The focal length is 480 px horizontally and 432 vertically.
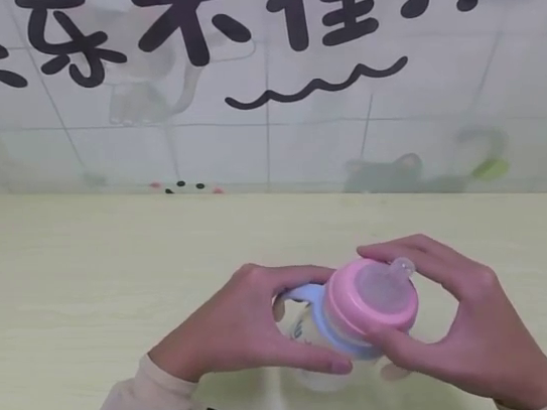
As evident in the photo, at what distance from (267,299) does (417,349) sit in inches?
4.46

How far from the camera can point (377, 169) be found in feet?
2.108

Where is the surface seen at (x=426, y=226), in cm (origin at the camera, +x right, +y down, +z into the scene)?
(20.0, 2.9, 63.8)

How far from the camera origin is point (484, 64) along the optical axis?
1.668 ft

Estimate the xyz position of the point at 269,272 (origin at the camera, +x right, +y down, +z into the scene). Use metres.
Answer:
(-0.003, 0.056, 0.374)

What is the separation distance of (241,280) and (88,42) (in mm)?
304

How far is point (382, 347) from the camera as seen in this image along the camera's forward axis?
1.034 feet

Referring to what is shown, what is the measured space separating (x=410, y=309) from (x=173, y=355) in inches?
6.86

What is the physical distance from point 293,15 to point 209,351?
0.336 m

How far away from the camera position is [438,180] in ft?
2.147

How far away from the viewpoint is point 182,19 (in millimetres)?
449

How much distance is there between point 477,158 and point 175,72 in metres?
0.398

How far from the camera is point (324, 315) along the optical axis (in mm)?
359

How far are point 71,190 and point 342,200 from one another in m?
0.376

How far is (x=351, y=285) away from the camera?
33.5 cm

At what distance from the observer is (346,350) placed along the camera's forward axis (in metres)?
0.349

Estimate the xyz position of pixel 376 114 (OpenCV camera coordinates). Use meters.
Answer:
(0.122, -0.119, 0.567)

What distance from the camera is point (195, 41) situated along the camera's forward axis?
47.0 cm
